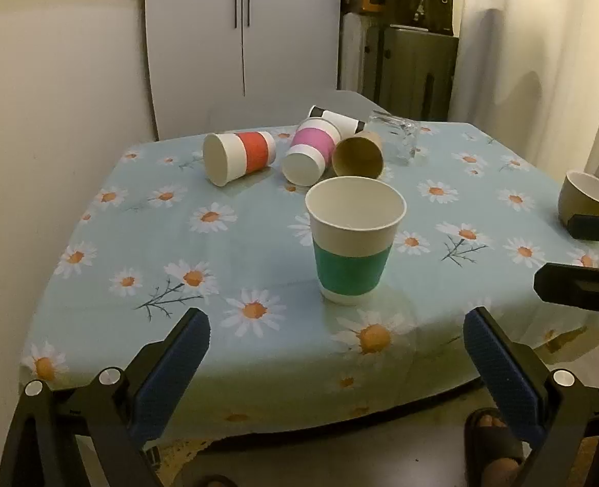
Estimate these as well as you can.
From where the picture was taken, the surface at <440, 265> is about 0.299 m away.
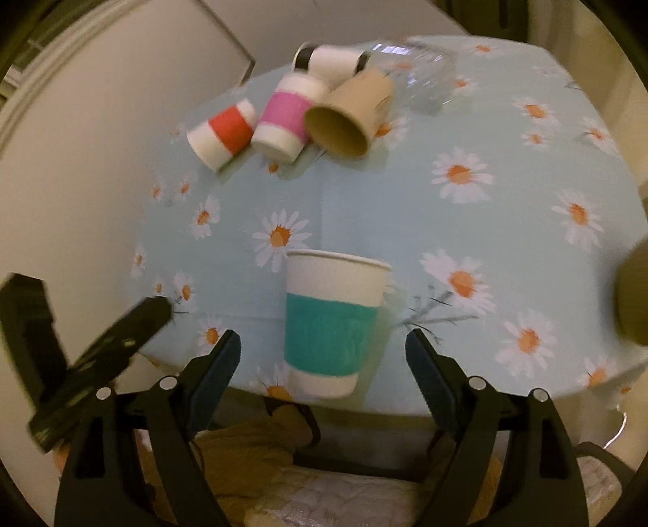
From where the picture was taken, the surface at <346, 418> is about 0.558 m away.
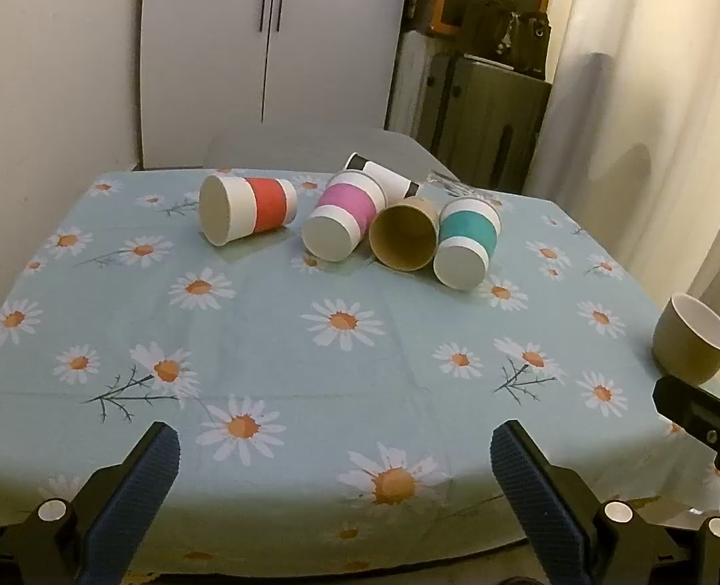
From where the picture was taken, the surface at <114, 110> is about 1.153 m away.
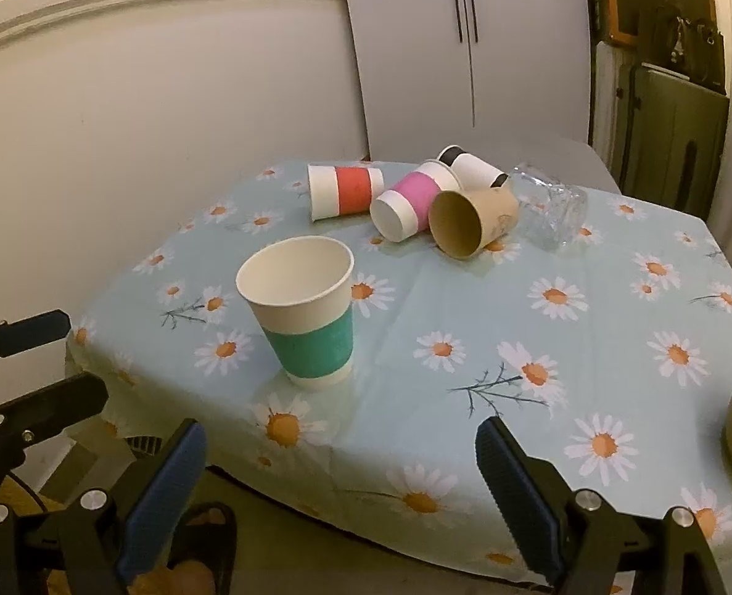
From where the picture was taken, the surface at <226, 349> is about 0.312 m away.
